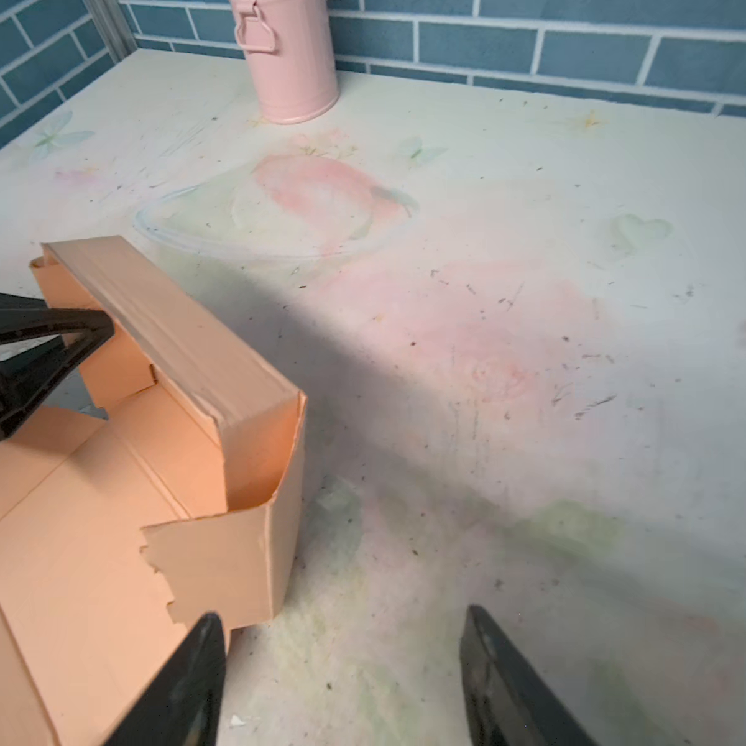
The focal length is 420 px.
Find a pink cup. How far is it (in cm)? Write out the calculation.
Position in the image: (283, 29)
Edge pixels: (248, 63), (332, 51)
Span in the image = sqrt((332 - 248)**2 + (63 - 51)**2) = 85 px
Physical span ~ 8.7 cm
Distance from the camera = focal length * physical span / span in the image = 420 * 8.7 / 85 = 43.0 cm
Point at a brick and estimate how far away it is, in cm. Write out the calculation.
Position in the image: (482, 48)
Edge pixels: (419, 43), (532, 51)
Span in the image = sqrt((532 - 419)**2 + (51 - 43)**2) = 113 px
Physical span ~ 11.6 cm
Distance from the camera = focal length * physical span / span in the image = 420 * 11.6 / 113 = 43.1 cm
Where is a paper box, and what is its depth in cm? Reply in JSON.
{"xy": [17, 654], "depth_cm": 22.5}
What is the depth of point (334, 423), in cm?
26.6
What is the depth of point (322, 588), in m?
0.218
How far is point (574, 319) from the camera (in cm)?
27.7
